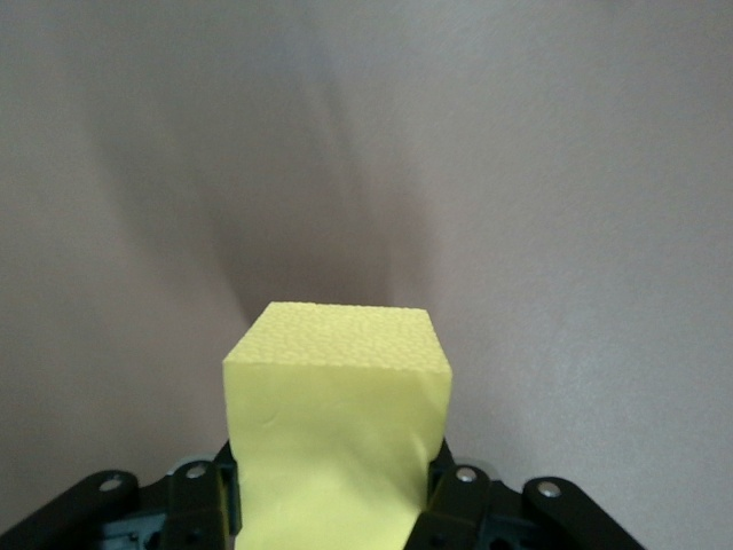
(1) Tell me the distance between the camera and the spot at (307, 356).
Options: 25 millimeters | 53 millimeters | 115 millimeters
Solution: 115 millimeters
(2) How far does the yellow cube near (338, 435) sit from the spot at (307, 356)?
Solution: 22 millimeters
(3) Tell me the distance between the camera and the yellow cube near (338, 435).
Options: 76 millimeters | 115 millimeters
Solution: 115 millimeters
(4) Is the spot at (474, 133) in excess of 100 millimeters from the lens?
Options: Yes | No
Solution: Yes
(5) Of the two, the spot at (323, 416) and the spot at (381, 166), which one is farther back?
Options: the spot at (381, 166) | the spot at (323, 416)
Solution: the spot at (381, 166)
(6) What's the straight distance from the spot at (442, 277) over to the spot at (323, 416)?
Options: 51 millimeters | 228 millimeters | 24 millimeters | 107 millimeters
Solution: 107 millimeters
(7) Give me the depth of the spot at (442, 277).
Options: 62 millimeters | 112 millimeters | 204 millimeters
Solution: 204 millimeters
